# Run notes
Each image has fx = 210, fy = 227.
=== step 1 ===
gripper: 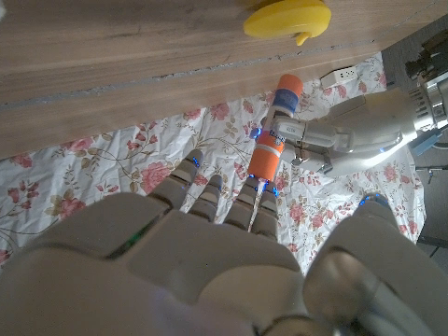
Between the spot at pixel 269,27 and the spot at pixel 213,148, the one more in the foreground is the spot at pixel 269,27.
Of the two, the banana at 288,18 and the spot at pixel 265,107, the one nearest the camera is the banana at 288,18.
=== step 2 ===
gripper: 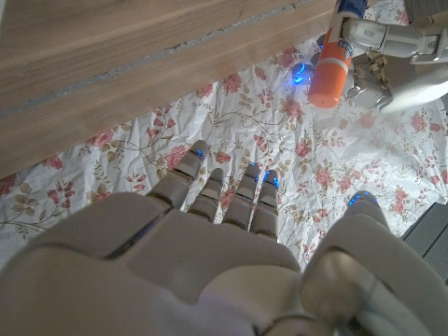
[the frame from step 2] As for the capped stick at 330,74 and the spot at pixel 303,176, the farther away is the spot at pixel 303,176.
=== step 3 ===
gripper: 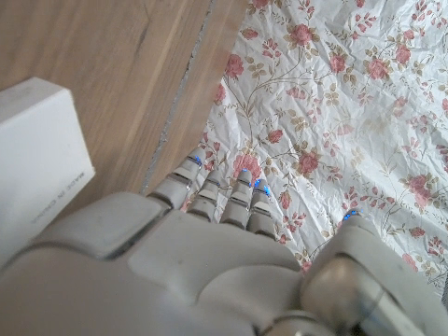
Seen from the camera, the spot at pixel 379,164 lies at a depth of 0.548 metres.
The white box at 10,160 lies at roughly 0.099 metres from the camera.
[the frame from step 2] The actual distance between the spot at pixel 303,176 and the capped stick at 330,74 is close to 0.540 metres.
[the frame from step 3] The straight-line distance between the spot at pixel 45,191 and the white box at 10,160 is 0.026 metres.
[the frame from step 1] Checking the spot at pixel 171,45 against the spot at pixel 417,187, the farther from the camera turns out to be the spot at pixel 417,187.
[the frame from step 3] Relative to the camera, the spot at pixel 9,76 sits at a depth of 0.105 metres.
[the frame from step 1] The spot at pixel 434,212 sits 1.579 metres from the camera.
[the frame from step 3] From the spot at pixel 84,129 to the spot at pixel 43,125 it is 0.051 metres.
